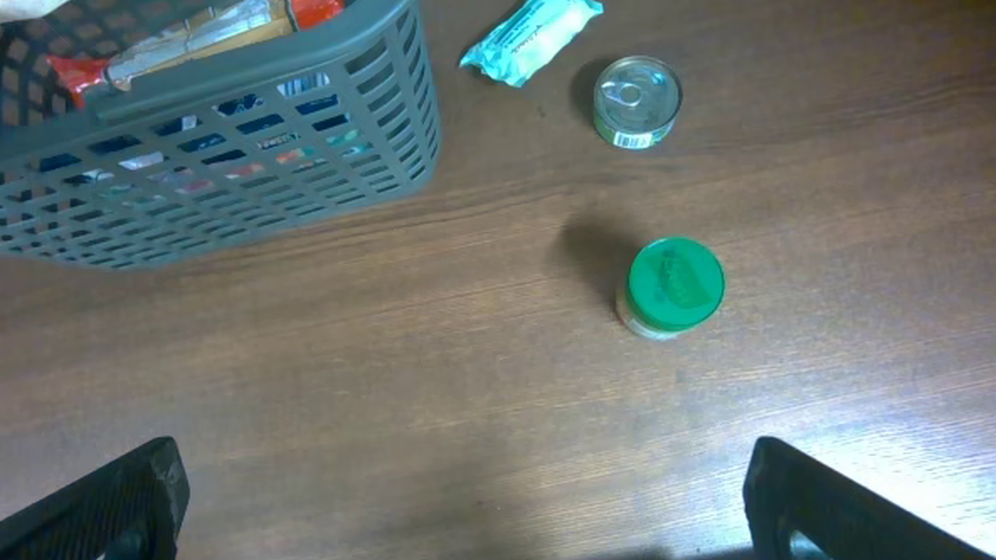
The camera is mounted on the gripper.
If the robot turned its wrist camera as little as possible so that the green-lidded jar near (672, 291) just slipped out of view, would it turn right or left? left
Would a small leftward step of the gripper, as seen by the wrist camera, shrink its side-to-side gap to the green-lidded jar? no
